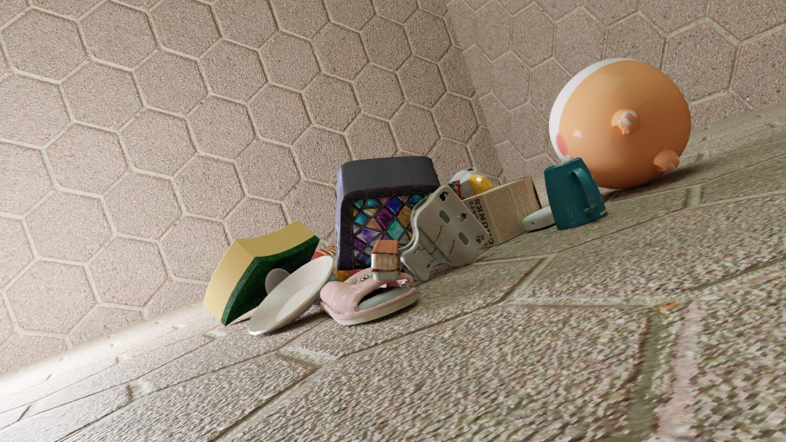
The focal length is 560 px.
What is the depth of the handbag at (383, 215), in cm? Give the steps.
Endpoints: (368, 158), (368, 267)
Actual size: about 19.5 cm
Size in the image = 267 - 158 = 109 px
Depth = focal length * actual size / size in the image = 560 * 19.5 / 109 = 100.2 cm
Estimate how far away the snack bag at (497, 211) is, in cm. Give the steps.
Endpoints: (465, 205), (532, 179)
Actual size: about 13.9 cm
Size in the image = sqrt((532 - 465)^2 + (205 - 179)^2) = 72 px
Depth = focal length * actual size / size in the image = 560 * 13.9 / 72 = 108.1 cm
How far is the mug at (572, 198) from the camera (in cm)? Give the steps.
Endpoints: (563, 162), (584, 224)
Actual size: about 10.7 cm
Size in the image = sqrt((584 - 563)^2 + (224 - 162)^2) = 65 px
Depth = focal length * actual size / size in the image = 560 * 10.7 / 65 = 92.2 cm
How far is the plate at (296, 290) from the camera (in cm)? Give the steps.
Endpoints: (249, 334), (334, 261)
Actual size: about 19.2 cm
Size in the image = sqrt((334 - 249)^2 + (334 - 261)^2) = 112 px
Depth = focal length * actual size / size in the image = 560 * 19.2 / 112 = 96.0 cm
